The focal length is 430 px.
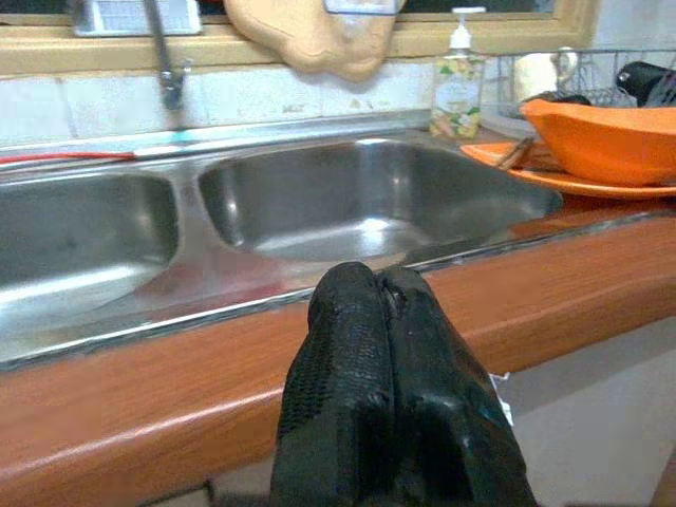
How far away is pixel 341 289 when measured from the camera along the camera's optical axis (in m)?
0.08

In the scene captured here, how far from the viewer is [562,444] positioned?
348 mm

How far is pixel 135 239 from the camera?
0.56 metres

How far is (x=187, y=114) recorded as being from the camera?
2.047ft

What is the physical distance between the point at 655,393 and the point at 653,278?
179 mm

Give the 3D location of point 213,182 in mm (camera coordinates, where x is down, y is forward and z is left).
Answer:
(-91, 542, 169)

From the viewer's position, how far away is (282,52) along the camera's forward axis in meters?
0.63

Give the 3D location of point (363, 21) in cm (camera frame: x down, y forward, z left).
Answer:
(-35.2, 64.3, -2.6)

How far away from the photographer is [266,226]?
622 millimetres

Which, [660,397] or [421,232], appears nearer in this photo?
[660,397]

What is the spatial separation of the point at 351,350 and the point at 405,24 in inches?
30.92

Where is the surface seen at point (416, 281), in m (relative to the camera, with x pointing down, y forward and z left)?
(0.006, 0.084, -0.014)

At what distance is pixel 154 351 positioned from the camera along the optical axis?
8.07 inches

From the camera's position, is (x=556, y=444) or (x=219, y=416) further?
(x=556, y=444)

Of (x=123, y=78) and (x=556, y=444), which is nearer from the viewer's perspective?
(x=556, y=444)

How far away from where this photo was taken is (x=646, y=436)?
16.41 inches

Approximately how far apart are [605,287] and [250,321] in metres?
0.21

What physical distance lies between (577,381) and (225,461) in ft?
0.83

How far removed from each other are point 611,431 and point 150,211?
0.55 m

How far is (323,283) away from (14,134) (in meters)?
0.67

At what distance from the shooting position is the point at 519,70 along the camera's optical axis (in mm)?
701

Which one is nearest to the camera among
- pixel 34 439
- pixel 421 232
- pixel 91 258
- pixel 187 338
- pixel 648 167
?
pixel 34 439

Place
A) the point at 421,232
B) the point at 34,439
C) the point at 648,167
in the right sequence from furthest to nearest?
1. the point at 421,232
2. the point at 648,167
3. the point at 34,439
